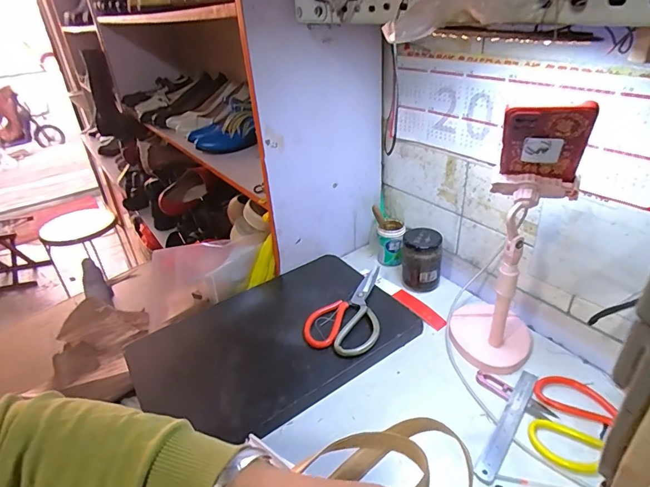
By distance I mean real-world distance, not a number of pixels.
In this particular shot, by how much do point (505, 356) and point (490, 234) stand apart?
19.6 cm

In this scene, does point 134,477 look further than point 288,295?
No

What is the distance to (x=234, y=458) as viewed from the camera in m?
0.24

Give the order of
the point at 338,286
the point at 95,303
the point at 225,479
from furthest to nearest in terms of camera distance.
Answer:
1. the point at 95,303
2. the point at 338,286
3. the point at 225,479

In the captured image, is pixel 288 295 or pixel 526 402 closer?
pixel 526 402

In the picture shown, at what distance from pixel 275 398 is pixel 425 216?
43.4cm

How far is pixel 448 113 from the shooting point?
649 millimetres

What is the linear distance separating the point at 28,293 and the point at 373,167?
2403 mm

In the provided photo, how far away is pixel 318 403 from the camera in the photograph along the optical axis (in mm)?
556

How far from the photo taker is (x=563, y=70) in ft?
1.59

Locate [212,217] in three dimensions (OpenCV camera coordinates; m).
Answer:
(-0.265, -0.063, 0.964)

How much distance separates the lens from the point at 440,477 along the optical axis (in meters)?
0.46

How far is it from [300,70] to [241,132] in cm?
34.6

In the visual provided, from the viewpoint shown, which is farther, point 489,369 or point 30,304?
point 30,304

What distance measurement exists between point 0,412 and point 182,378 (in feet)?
1.07

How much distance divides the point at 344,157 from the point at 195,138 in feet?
1.50

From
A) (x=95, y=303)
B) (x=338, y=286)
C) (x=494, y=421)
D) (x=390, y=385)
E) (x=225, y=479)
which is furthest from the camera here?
(x=95, y=303)

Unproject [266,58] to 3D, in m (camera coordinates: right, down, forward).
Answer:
(-0.081, -0.257, 0.566)

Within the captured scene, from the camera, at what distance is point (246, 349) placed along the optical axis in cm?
62.3

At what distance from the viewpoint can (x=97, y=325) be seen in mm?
1000

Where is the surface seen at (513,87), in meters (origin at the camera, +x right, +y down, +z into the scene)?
(0.256, -0.212, 0.551)

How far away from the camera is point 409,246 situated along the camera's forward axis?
2.276 feet

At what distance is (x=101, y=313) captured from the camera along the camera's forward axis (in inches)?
41.18
